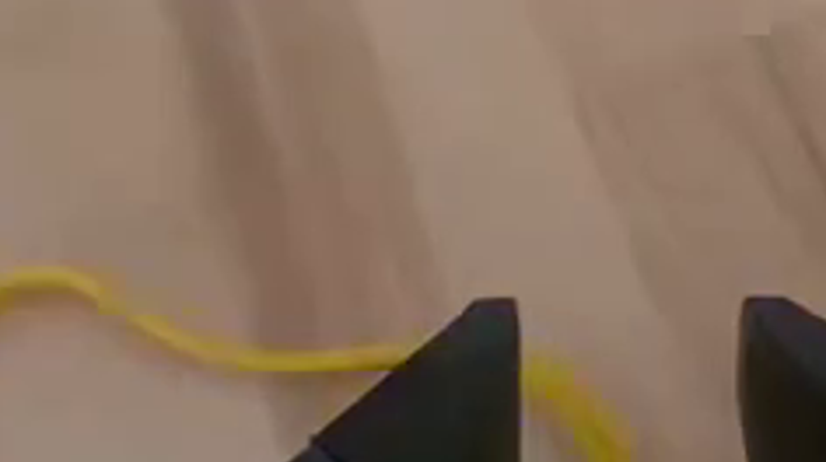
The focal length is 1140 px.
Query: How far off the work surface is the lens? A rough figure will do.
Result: 13 cm
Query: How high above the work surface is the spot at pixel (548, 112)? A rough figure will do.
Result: 0 cm
